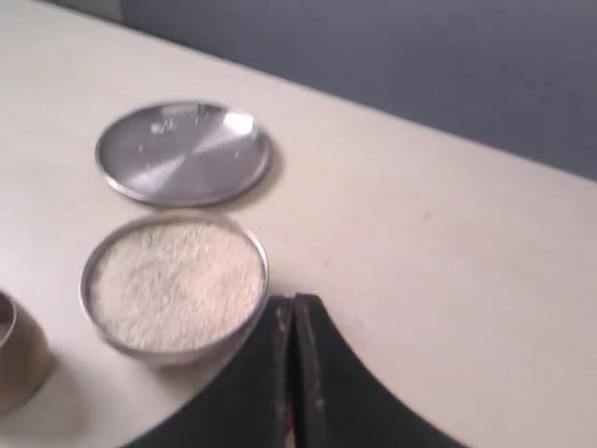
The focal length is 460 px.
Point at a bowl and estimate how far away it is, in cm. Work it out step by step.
Location: (156, 358)
Edge pixels: (93, 327), (259, 243)
Size in the image = √((259 - 93)² + (327 - 243)²) = 186 px
Real size ≈ 13.4 cm
Distance from the camera = focal length × real size / size in the image = 460 × 13.4 / 186 = 33.1 cm
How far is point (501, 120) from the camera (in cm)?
80.0
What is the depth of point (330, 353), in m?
0.087
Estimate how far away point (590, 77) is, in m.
0.695
